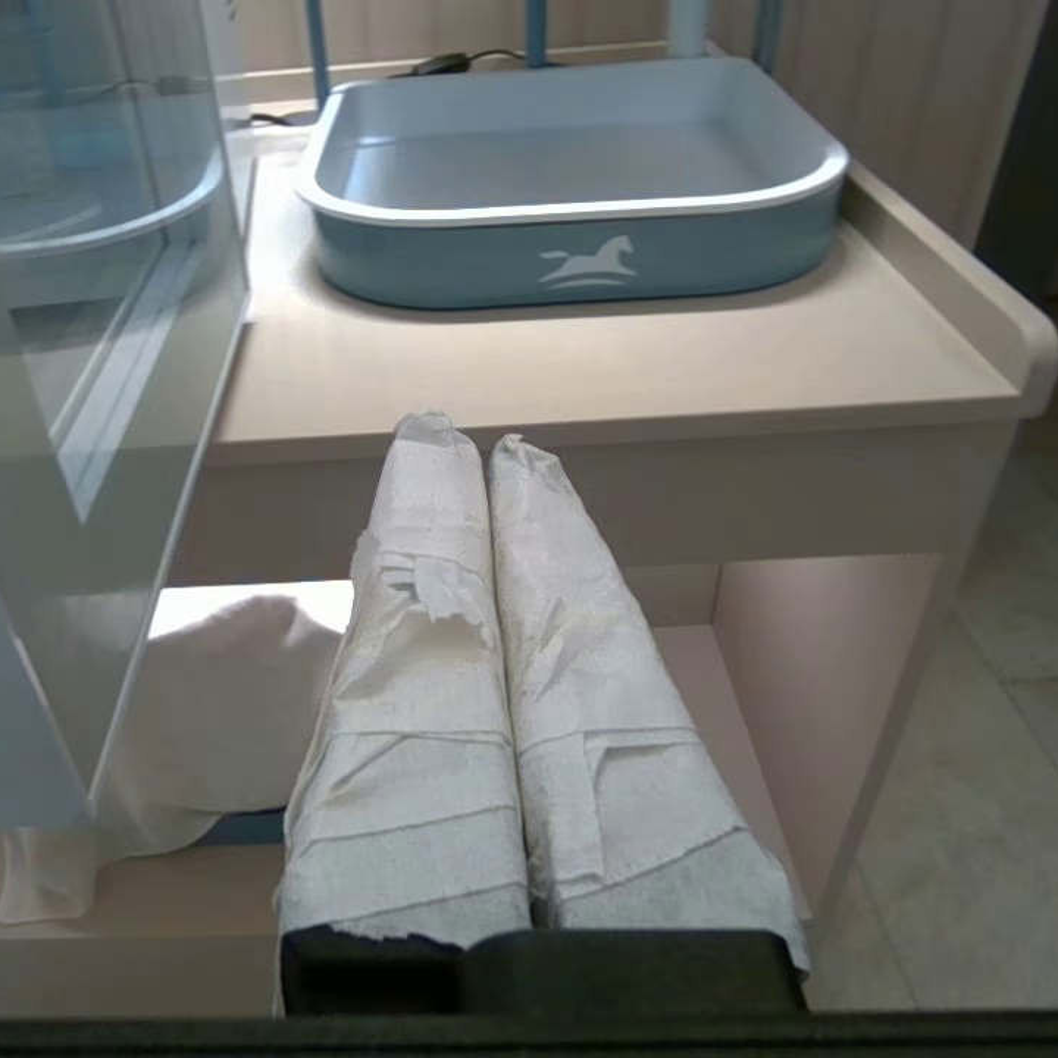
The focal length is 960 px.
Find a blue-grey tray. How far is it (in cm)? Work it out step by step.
Position in the image: (581, 237)
Edge pixels: (308, 202), (846, 166)
Span in pixels = sqrt((846 - 308)^2 + (202 - 166)^2) = 539 px
Physical span: about 31.9 cm
Distance from the camera = focal length * physical span / span in pixels = 960 * 31.9 / 539 = 56.8 cm
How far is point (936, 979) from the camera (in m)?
1.142
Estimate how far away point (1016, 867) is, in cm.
123.5
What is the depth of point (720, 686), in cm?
96.8
